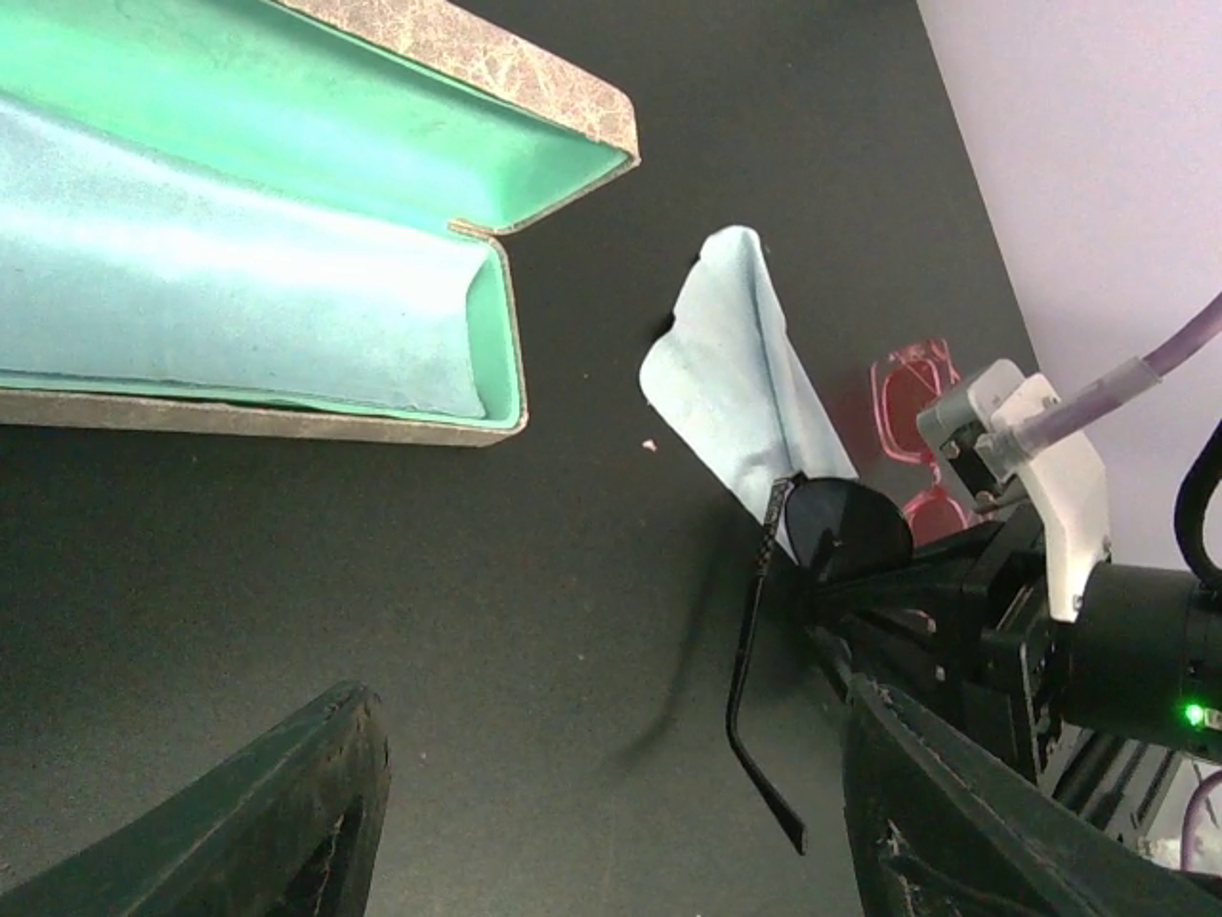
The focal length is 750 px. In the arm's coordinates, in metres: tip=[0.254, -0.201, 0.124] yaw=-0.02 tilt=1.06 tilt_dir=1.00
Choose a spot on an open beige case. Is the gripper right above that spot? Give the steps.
Open beige case: at (251, 266)
Going straight down, the gripper lands at: (286, 742)
Offset right in the image ≈ -0.032 m
Offset up in the image ≈ 0.115 m
Image right, in the arm's axes = (cos(yaw), sin(yaw)) = (cos(-0.02), sin(-0.02)) = (1.000, -0.020)
Image up, in the arm's axes = (-sin(yaw), cos(yaw)) = (0.020, 1.000)
Move = offset right × image right + offset up × image up = -0.032 × (1.000, -0.020) + 0.115 × (0.020, 1.000) = (-0.030, 0.116) m
New position = tip + move = (0.254, -0.201) + (-0.030, 0.116) = (0.224, -0.085) m
Length of the move = √((-0.030)² + 0.116²) = 0.120 m
Lined up (within 0.02 m)? 0.120 ≥ 0.02, so no
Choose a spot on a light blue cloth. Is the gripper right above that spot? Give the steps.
Light blue cloth: at (736, 363)
Going straight down, the gripper lands at: (286, 742)
Offset right in the image ≈ 0.167 m
Offset up in the image ≈ 0.164 m
Image right, in the arm's axes = (cos(yaw), sin(yaw)) = (cos(-0.02), sin(-0.02)) = (1.000, -0.020)
Image up, in the arm's axes = (-sin(yaw), cos(yaw)) = (0.020, 1.000)
Move = offset right × image right + offset up × image up = 0.167 × (1.000, -0.020) + 0.164 × (0.020, 1.000) = (0.170, 0.161) m
New position = tip + move = (0.254, -0.201) + (0.170, 0.161) = (0.424, -0.040) m
Length of the move = √(0.170² + 0.161²) = 0.234 m
Lined up (within 0.02 m)? 0.234 ≥ 0.02, so no
